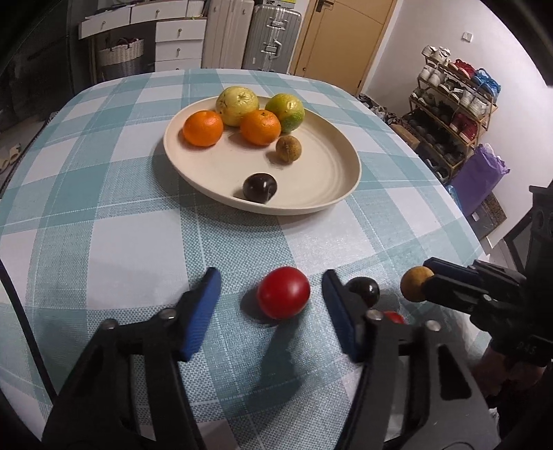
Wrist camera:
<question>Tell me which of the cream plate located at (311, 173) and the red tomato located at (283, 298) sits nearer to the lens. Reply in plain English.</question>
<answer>From the camera's viewpoint, the closer of the cream plate located at (311, 173) and the red tomato located at (283, 298) is the red tomato.</answer>
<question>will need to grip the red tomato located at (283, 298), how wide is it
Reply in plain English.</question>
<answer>The red tomato located at (283, 298) is roughly 3cm across.</answer>
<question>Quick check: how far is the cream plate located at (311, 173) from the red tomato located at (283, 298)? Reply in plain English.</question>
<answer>The distance separating the cream plate located at (311, 173) and the red tomato located at (283, 298) is roughly 14cm.</answer>
